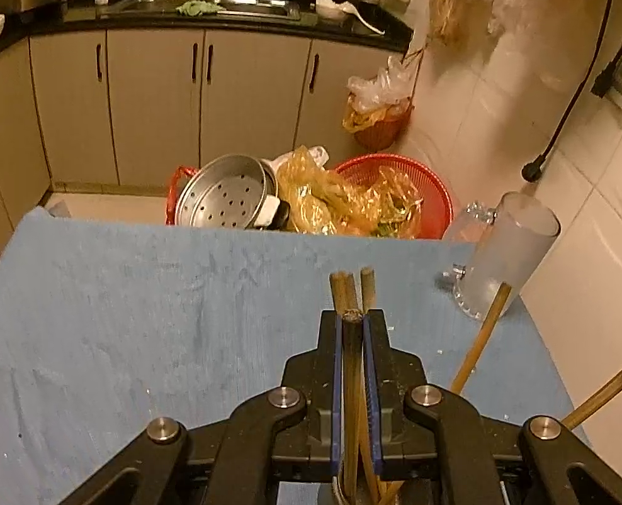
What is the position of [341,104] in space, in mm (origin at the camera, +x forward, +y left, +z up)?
(1320, -105, 535)

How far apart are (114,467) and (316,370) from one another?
2.10 inches

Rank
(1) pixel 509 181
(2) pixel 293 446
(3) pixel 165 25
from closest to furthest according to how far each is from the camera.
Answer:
(2) pixel 293 446, (1) pixel 509 181, (3) pixel 165 25

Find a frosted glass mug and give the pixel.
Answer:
(504, 260)

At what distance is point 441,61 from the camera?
3.090 ft

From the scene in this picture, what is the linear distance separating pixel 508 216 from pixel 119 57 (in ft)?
4.299

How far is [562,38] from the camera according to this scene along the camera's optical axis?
1.377 ft

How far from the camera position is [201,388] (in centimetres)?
33.3

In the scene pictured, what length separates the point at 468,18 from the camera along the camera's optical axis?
77.0 cm

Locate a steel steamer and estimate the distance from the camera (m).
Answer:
(227, 194), 0.836 m

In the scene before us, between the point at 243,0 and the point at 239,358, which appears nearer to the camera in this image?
the point at 239,358

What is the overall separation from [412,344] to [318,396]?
34.6cm

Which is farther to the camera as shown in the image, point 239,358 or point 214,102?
point 214,102

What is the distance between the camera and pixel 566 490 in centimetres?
4.6

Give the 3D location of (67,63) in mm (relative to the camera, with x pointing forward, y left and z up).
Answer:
(1071, 906, 652)

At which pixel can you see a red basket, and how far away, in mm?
[429, 200], 855 mm

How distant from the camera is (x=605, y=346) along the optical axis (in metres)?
0.425

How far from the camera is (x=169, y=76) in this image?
118.2 centimetres

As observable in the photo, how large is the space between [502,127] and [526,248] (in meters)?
0.447

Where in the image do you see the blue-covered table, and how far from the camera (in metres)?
(126, 326), 0.361 metres

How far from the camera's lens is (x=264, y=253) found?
46.8 centimetres
